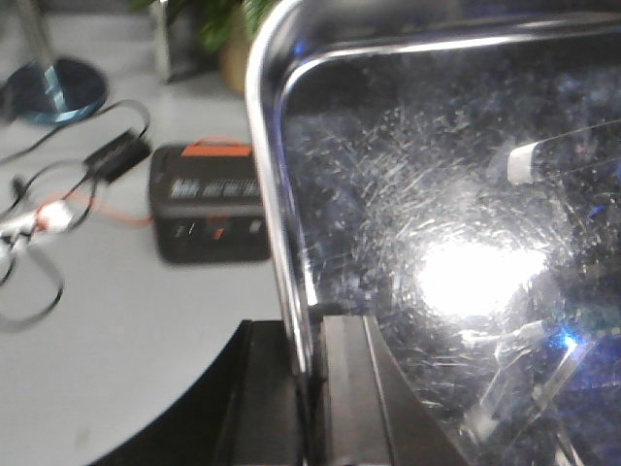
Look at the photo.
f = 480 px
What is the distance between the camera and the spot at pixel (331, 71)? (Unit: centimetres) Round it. 17 cm
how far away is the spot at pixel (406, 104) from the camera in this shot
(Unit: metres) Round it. 0.17 m
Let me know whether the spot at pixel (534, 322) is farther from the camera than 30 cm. no
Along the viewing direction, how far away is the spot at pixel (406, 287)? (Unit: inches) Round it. 6 in
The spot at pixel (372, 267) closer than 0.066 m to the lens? no
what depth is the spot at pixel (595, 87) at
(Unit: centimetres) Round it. 19 cm
